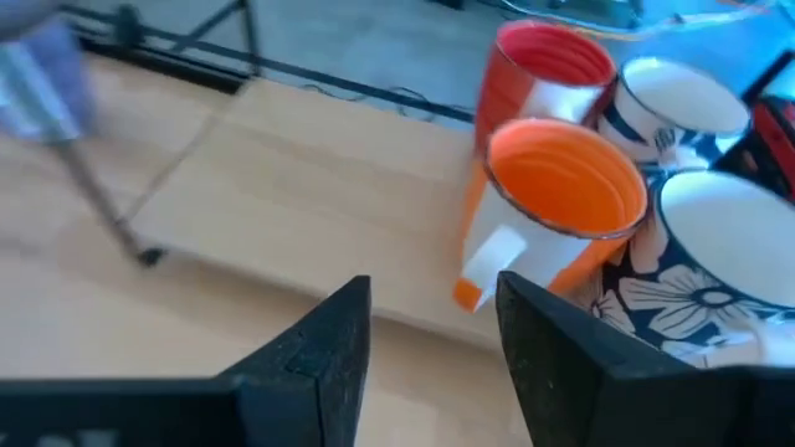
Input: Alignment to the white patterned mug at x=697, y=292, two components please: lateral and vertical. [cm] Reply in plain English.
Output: Depth aside, aligning with the white patterned mug at x=697, y=292 needs a move of 12.6 centimeters to the right and 3.7 centimeters down.
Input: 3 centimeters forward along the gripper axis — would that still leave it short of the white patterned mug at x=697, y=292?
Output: yes
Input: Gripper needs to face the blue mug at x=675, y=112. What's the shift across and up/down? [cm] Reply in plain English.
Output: The alignment correction needed for the blue mug at x=675, y=112 in the gripper frame is 16.1 centimeters to the right and 3.3 centimeters up.
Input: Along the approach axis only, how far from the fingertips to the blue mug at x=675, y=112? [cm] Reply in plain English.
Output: The remaining forward travel before the fingers are even with the blue mug at x=675, y=112 is 16.1 centimeters.
